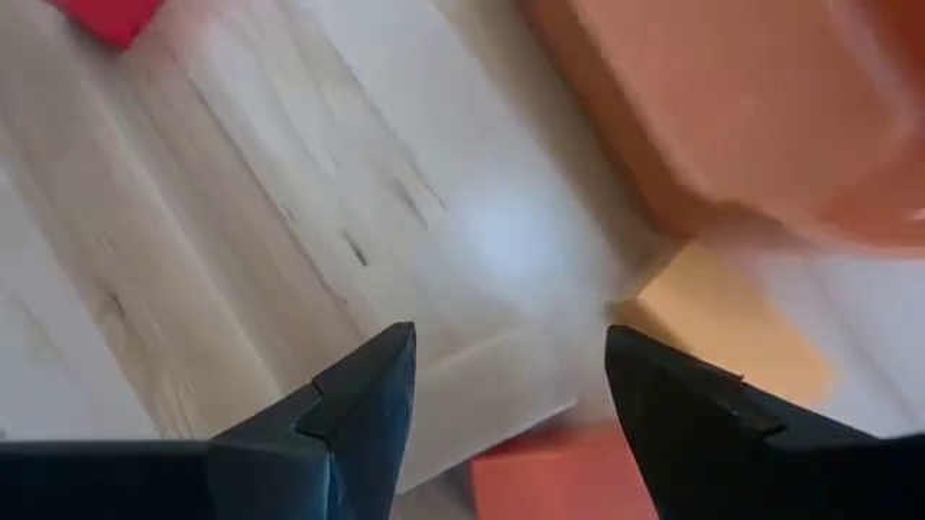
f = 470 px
[request] To swap the red-orange block @ (564, 474) and the orange block @ (724, 335), which way should someone at the camera slide the red-orange block @ (564, 474), left or right? Return JSON.
[reply] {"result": "right"}
[request] If the tan block @ (484, 379) is nudged a bit to the right in the camera view, does the horizontal gap between it and the orange block @ (724, 335) shrink? Return JSON.
[reply] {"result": "yes"}
